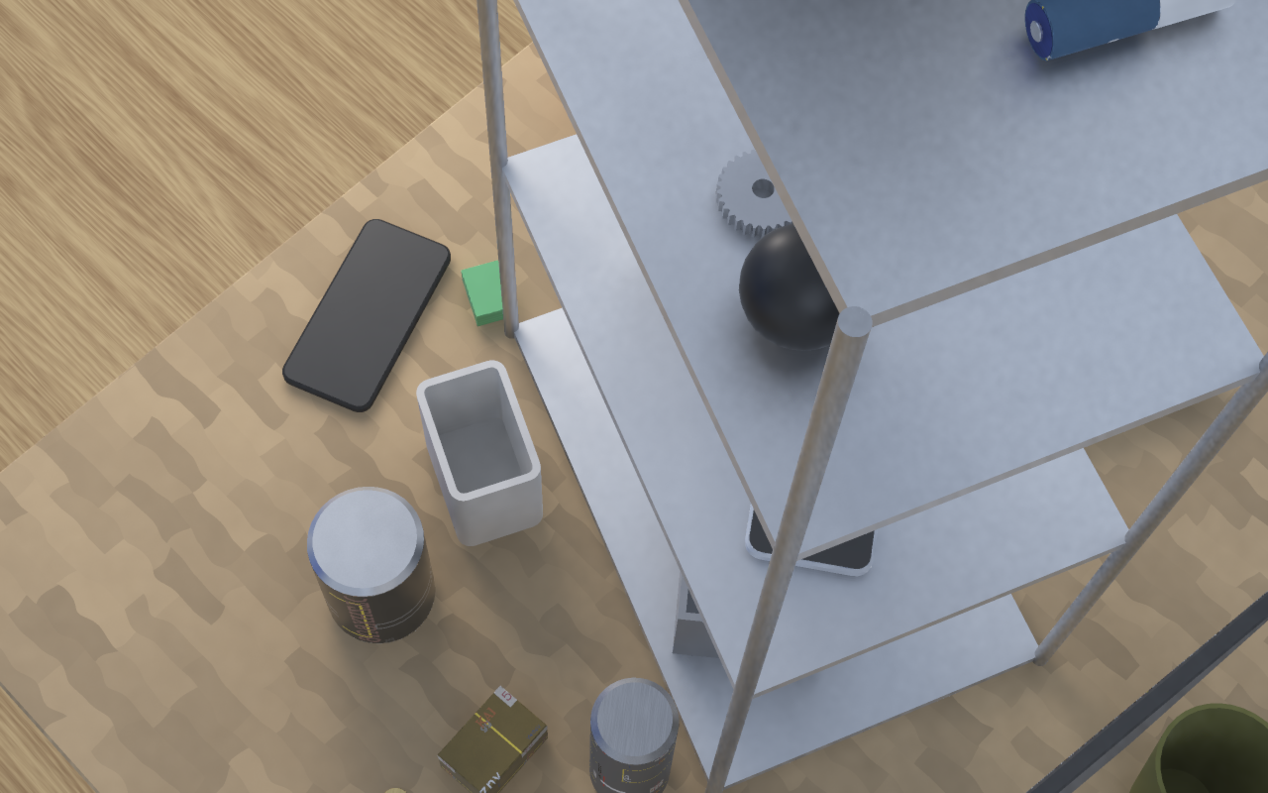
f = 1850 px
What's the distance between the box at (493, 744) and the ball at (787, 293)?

Around 0.508 metres

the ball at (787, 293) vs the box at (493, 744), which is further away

The box

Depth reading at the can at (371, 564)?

Around 1.163 metres

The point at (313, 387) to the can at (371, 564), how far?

Around 0.207 metres

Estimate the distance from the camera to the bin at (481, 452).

Around 1.312 metres

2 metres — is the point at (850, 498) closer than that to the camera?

Yes

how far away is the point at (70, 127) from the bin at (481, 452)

Around 1.328 metres

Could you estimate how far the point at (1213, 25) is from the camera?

Around 0.640 metres

